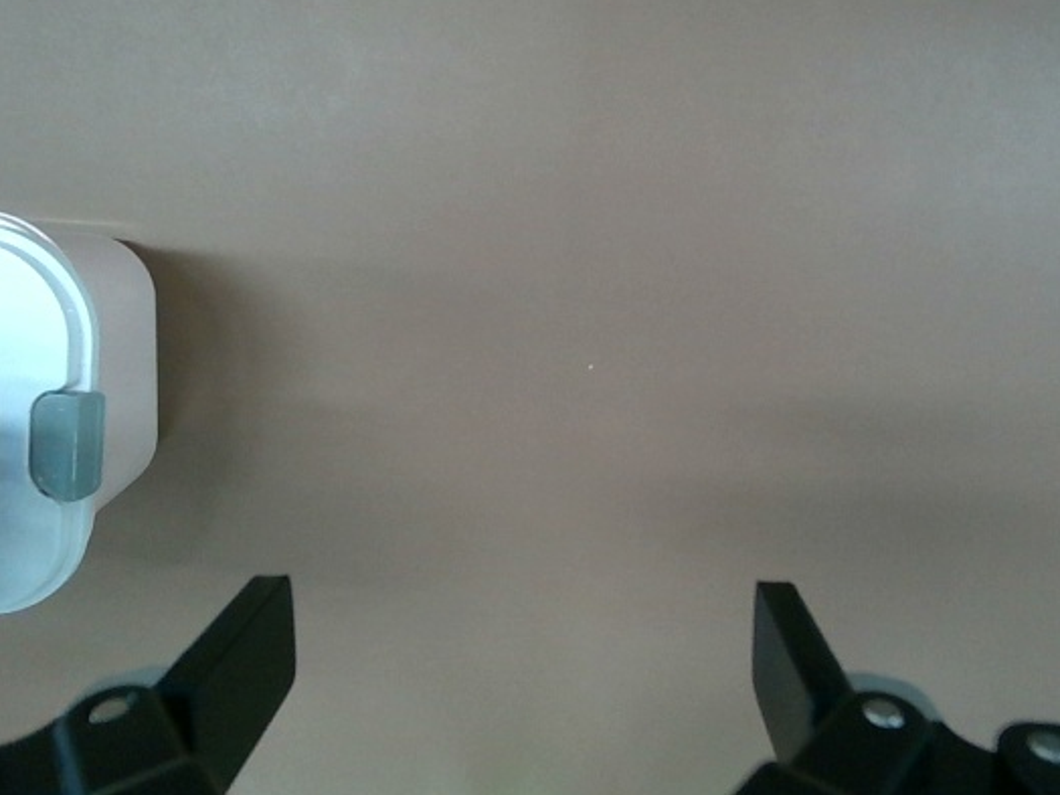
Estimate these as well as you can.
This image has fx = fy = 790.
<question>how long is the thing, the side clip
A) 1.3 inches
B) 2.6 inches
C) 1.8 inches
D) 0.9 inches</question>
<answer>B</answer>
<question>From the camera, how far is the side clip?
A) 17.6 inches
B) 33.1 inches
C) 62.2 inches</question>
<answer>A</answer>
